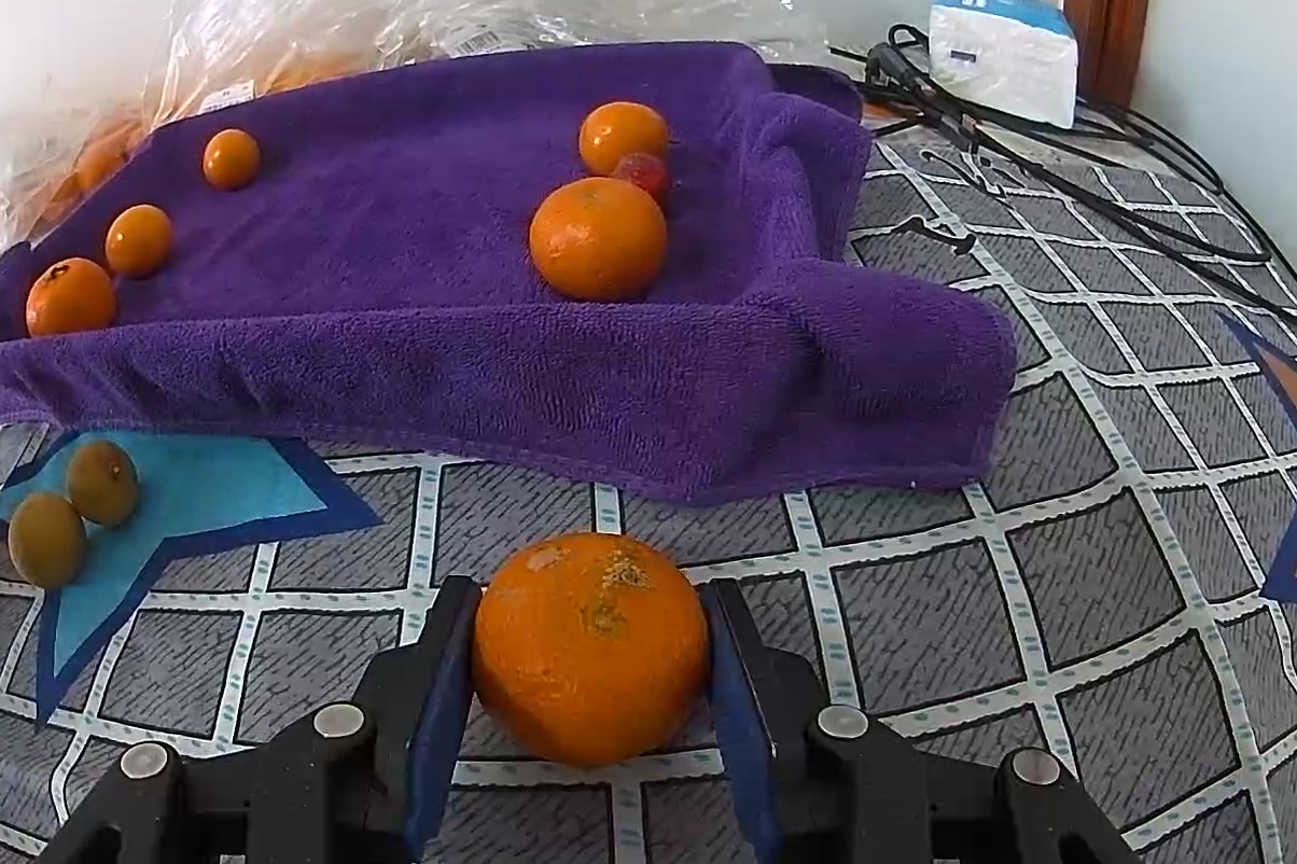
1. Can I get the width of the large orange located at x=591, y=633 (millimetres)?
approximately 37 mm
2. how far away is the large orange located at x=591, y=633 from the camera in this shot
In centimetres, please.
approximately 9.6 cm
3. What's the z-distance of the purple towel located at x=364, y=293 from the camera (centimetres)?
approximately 21.0 cm
